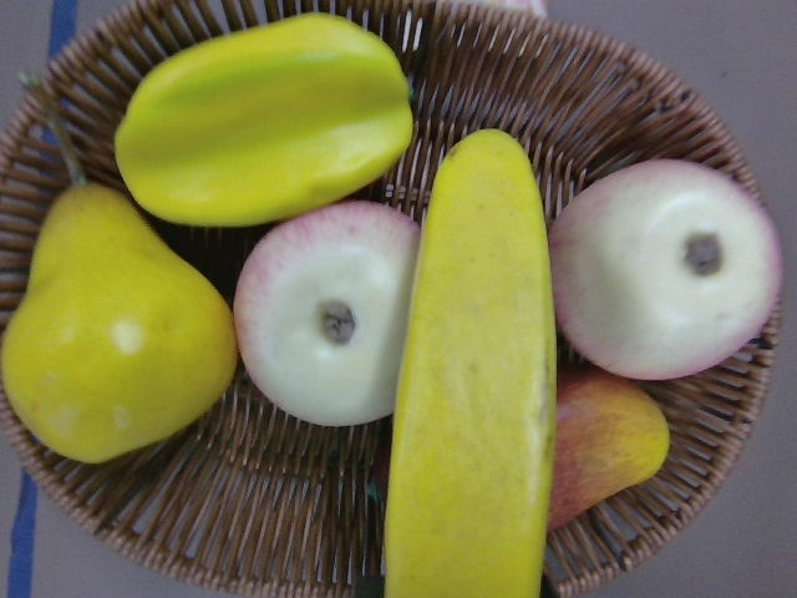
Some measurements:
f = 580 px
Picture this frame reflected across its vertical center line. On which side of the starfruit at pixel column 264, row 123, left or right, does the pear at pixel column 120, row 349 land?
Right.
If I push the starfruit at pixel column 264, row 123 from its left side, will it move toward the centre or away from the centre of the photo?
Toward the centre.
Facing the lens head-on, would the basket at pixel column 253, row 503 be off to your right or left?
Right.
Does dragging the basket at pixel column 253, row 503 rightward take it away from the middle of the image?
No.
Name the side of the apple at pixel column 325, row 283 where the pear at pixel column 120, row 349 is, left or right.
Left.
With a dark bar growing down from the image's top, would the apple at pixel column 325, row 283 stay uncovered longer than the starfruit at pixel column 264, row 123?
Yes.
